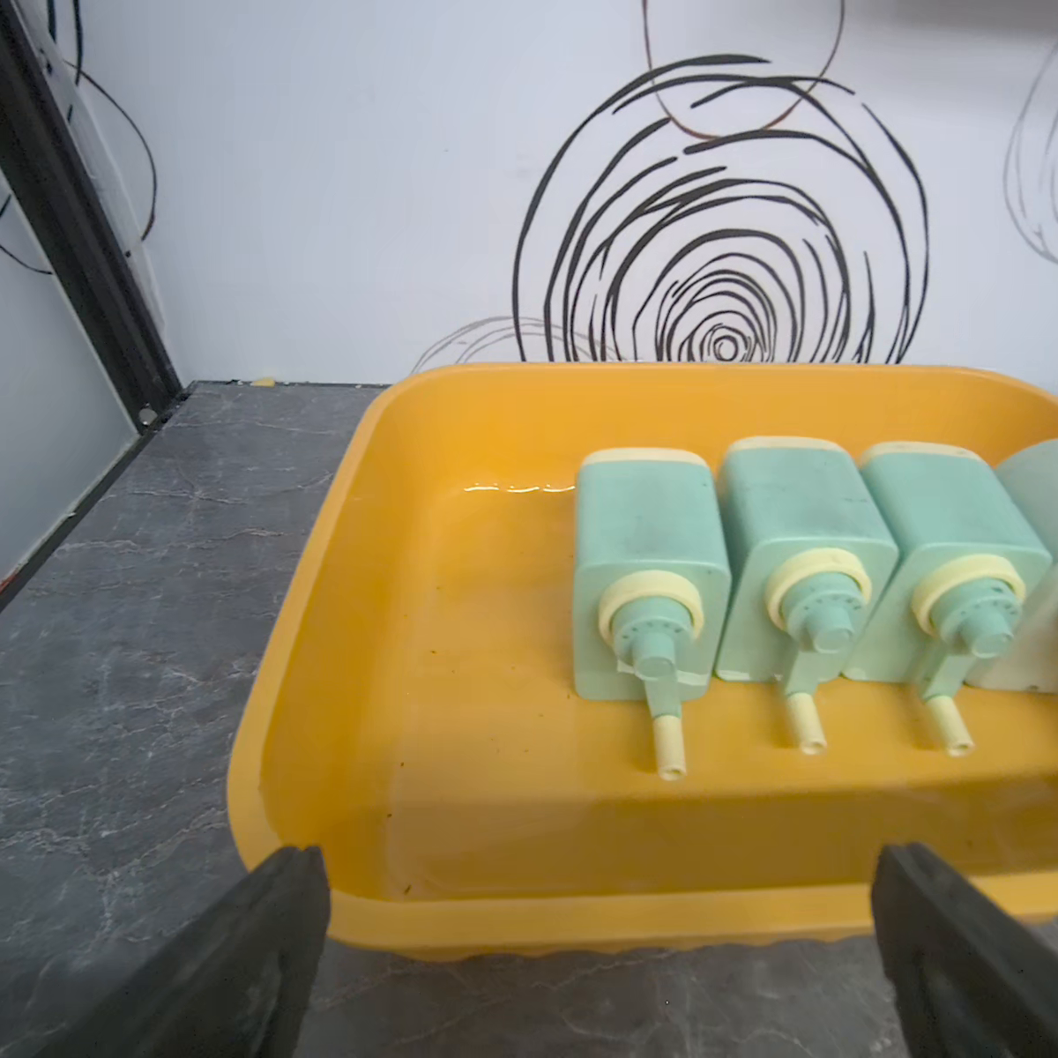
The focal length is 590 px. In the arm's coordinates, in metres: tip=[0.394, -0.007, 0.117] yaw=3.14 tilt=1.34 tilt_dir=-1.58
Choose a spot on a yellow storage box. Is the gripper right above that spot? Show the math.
Yellow storage box: at (349, 641)
Where the gripper would land: (576, 1046)
Offset right in the picture ≈ -0.088 m
Offset up in the picture ≈ 0.102 m
Picture right, in the arm's axes = (cos(yaw), sin(yaw)) = (cos(3.14), sin(3.14)) = (-1.000, 0.002)
Picture up, in the arm's axes = (-sin(yaw), cos(yaw)) = (-0.002, -1.000)
Move = offset right * picture right + offset up * picture up = -0.088 * (-1.000, 0.002) + 0.102 * (-0.002, -1.000) = (0.088, -0.102) m
New position = tip + move = (0.394, -0.007) + (0.088, -0.102) = (0.482, -0.109) m
Length of the move = sqrt(0.088^2 + (-0.102)^2) = 0.135 m
Lined up (within 0.02 m)? 0.135 >= 0.02, so no
